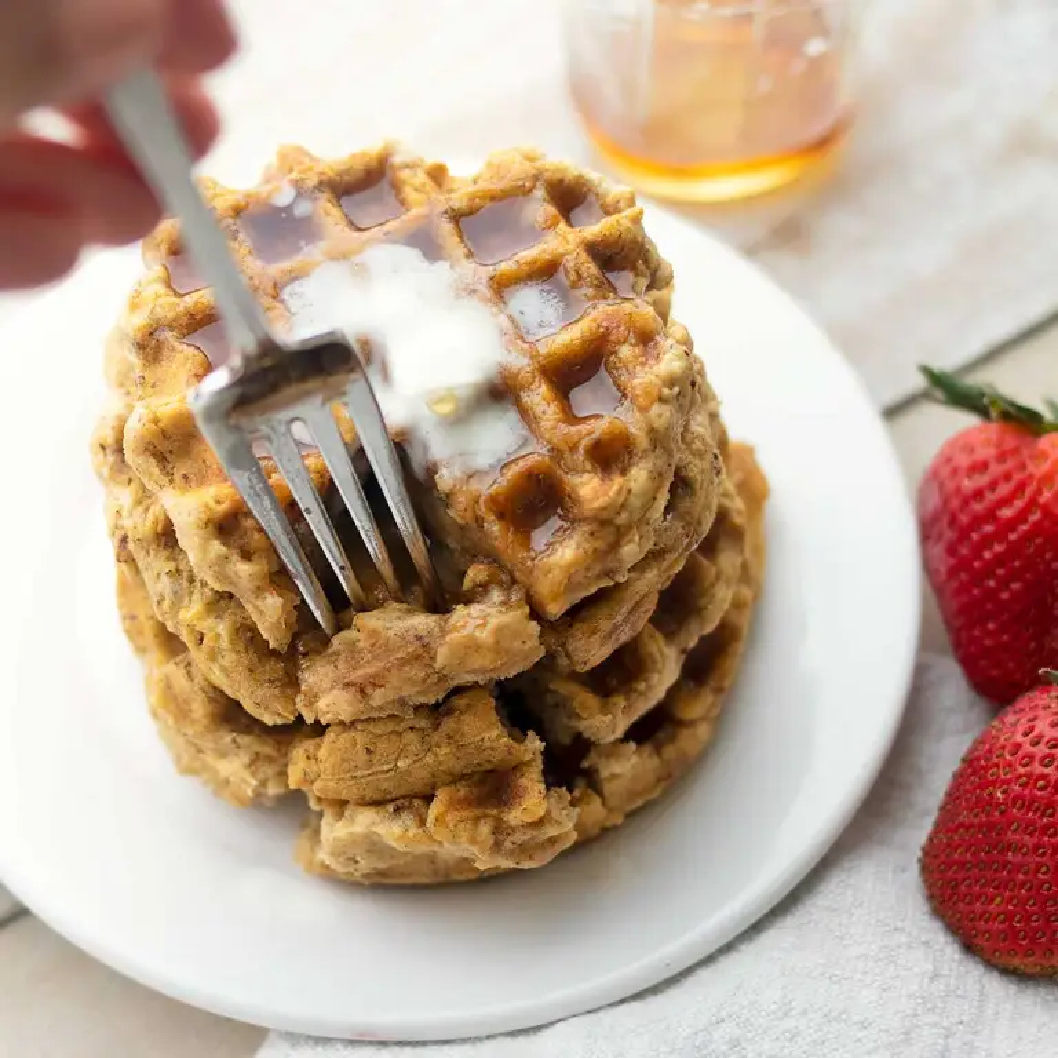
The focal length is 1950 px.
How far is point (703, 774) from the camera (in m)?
0.362
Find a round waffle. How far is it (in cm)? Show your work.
Position in the image: (471, 737)
Endpoints: (218, 792), (736, 671)
Apparent size = √((736 − 218)² + (792 − 671)²) = 532 px
Real size ≈ 9.3 cm
Distance = focal length × real size ÷ apparent size = 1950 × 9.3 ÷ 532 = 34.1 cm
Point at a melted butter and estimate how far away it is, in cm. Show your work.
Position in the image: (420, 353)
Endpoints: (340, 262), (509, 458)
Apparent size = √((509 − 340)² + (458 − 262)²) = 259 px
Real size ≈ 4.4 cm
Distance = focal length × real size ÷ apparent size = 1950 × 4.4 ÷ 259 = 33.1 cm
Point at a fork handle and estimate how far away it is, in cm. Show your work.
Position in the image: (185, 200)
Endpoints: (124, 79), (259, 349)
Apparent size = √((259 − 124)² + (349 − 79)²) = 302 px
Real size ≈ 3.9 cm
Distance = focal length × real size ÷ apparent size = 1950 × 3.9 ÷ 302 = 25.2 cm
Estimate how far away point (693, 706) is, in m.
0.357
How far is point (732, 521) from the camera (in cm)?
36.4
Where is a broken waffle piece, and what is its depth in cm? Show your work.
Position in the image: (444, 832)
Endpoints: (298, 854), (573, 810)
Apparent size = √((573 − 298)² + (854 − 810)²) = 278 px
Real size ≈ 4.7 cm
Distance = focal length × real size ÷ apparent size = 1950 × 4.7 ÷ 278 = 33.0 cm
